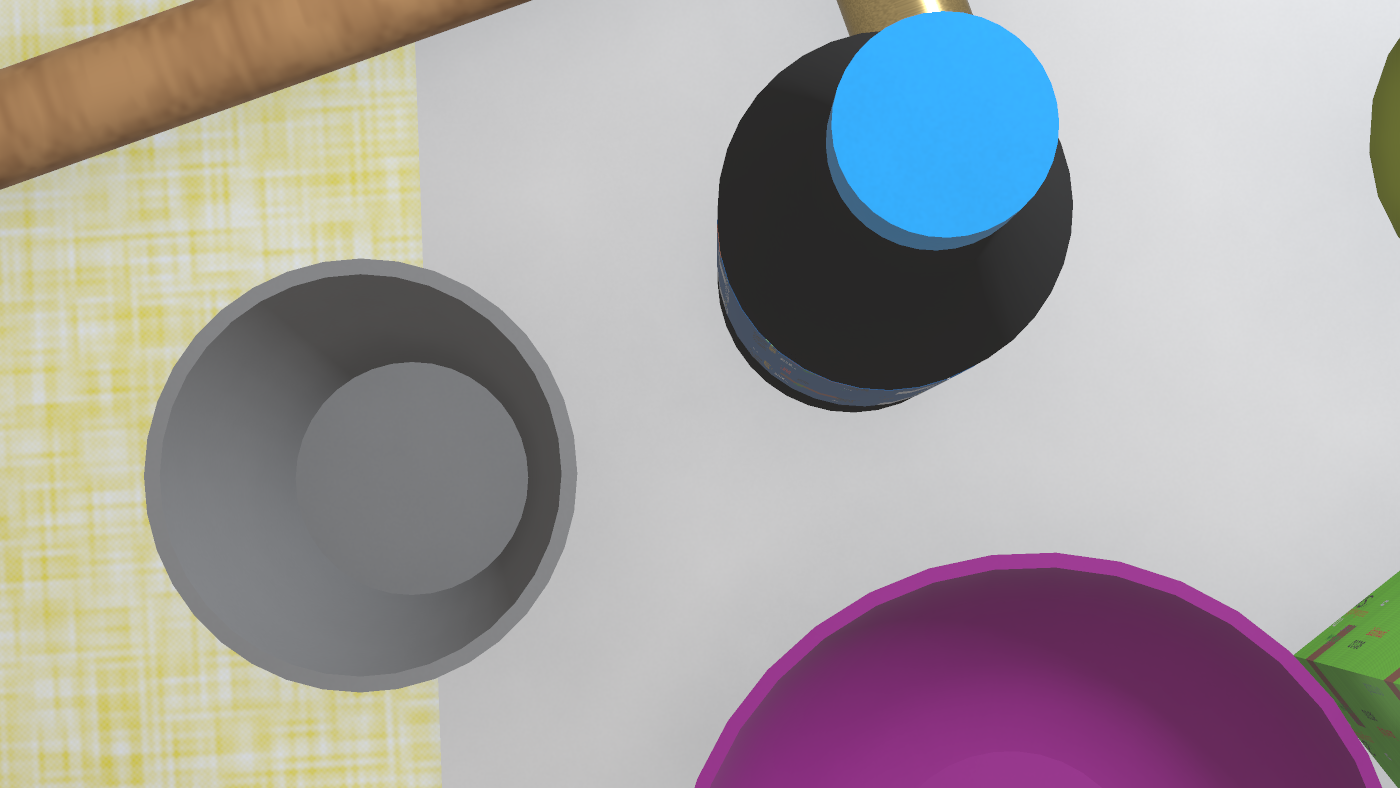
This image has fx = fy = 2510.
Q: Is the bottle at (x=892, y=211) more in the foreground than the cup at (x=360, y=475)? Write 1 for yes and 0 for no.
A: 1
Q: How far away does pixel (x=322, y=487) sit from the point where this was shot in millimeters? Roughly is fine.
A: 556mm
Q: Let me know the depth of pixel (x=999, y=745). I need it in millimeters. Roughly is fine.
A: 552mm
